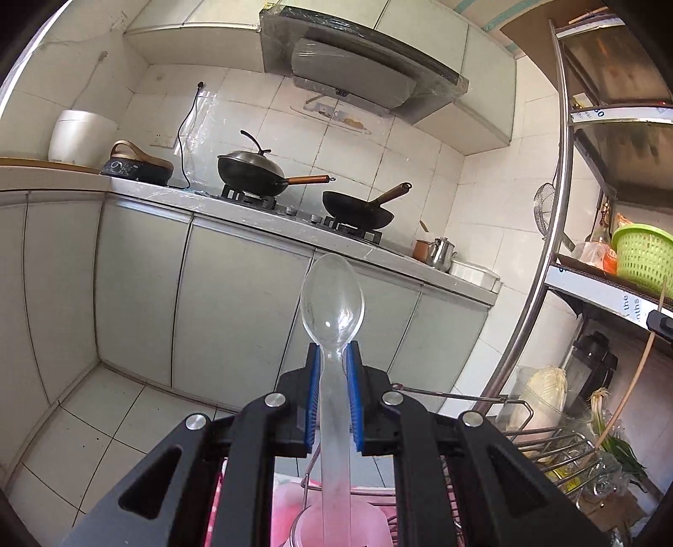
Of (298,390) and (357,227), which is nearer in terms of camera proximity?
(298,390)

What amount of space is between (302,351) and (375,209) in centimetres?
57.0

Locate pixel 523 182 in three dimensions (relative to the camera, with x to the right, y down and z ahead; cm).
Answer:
(85.1, -46.3, 86.6)

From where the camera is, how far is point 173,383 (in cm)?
80.1

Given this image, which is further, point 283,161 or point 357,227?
point 283,161

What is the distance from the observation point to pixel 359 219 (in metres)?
0.99

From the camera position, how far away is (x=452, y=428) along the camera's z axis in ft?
0.22

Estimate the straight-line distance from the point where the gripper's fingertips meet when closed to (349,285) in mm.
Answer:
38

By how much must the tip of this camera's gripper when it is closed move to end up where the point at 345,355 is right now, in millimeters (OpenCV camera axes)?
(5, -3, -15)

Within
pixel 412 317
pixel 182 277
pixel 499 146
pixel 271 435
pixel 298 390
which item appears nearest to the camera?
pixel 271 435

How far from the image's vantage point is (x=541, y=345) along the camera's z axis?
66.6 centimetres

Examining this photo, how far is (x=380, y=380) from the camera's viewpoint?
9.0 centimetres

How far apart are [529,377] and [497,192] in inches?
38.68

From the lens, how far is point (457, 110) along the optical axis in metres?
0.90

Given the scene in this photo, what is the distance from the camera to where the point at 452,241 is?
1.34m

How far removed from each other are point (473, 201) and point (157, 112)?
72.47 inches

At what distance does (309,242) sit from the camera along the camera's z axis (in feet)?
2.47

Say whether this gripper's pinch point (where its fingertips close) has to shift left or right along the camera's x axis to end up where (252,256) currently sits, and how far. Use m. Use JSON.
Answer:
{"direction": "left", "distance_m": 0.244}

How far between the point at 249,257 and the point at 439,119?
1.15 metres

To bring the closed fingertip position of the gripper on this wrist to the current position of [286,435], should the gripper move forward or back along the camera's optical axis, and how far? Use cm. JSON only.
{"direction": "back", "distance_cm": 6.2}

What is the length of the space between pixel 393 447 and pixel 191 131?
59.39 inches

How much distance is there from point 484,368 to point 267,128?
150.9cm

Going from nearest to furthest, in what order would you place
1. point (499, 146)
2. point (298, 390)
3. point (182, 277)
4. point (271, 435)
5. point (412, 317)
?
point (271, 435), point (298, 390), point (182, 277), point (412, 317), point (499, 146)

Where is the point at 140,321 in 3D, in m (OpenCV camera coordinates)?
(-0.677, 0.125, 0.716)

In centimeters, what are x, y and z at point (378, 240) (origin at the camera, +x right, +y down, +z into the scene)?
(17.6, -18.2, 101.9)

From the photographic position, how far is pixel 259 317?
2.602ft

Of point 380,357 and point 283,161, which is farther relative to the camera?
point 283,161
